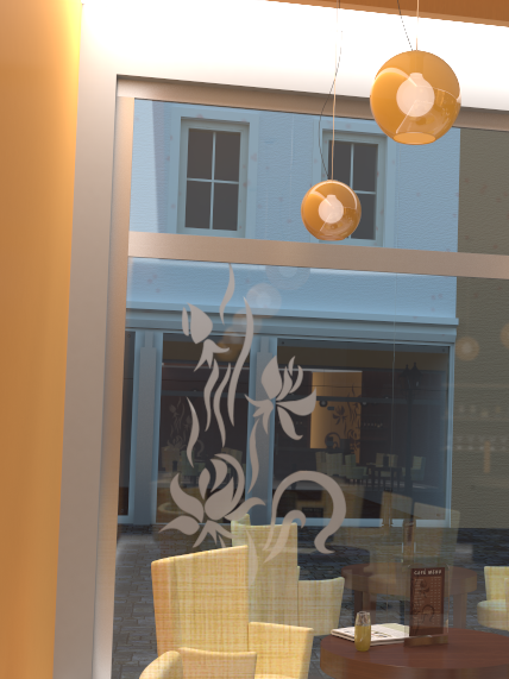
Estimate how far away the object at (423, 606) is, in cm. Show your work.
Edge pixels: (426, 567), (425, 645)
True span ≈ 32.3 cm
Apparent span = √((426 − 425)² + (645 − 567)²) = 78 px
Focal length ≈ 1050 px
Depth = focal length × true span ÷ apparent span = 1050 × 32.3 ÷ 78 = 434.8 cm
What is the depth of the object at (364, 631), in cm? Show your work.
Edge pixels: (363, 610), (363, 651)
True span ≈ 16.5 cm
Apparent span = 651 − 610 = 41 px
Depth = focal length × true span ÷ apparent span = 1050 × 16.5 ÷ 41 = 422.6 cm
